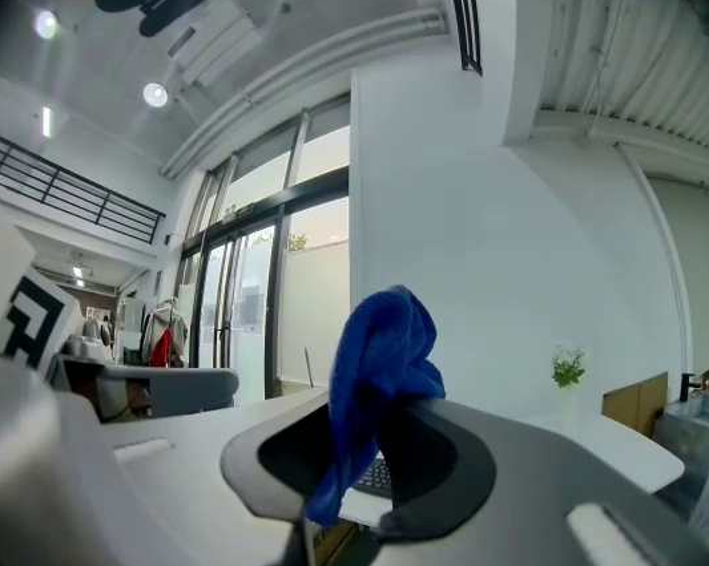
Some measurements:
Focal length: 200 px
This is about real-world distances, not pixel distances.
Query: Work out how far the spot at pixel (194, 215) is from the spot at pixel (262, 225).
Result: 2.43 m
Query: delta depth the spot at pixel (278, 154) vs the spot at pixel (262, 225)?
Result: 0.35 m
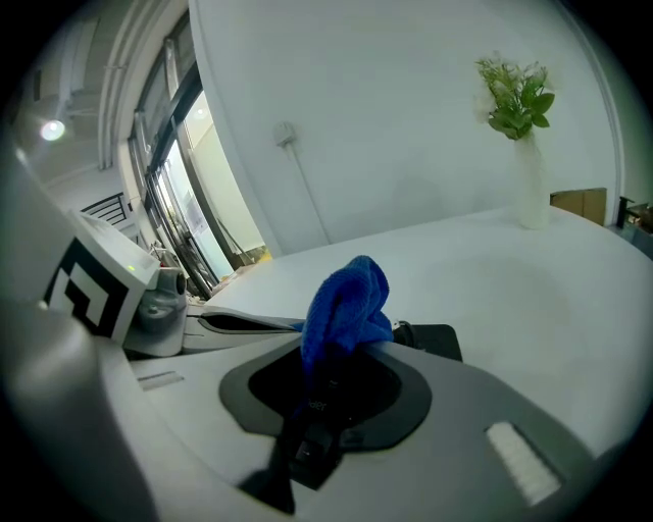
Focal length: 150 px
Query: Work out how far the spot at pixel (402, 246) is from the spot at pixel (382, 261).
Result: 0.07 m
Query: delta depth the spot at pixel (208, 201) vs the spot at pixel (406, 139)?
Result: 0.87 m
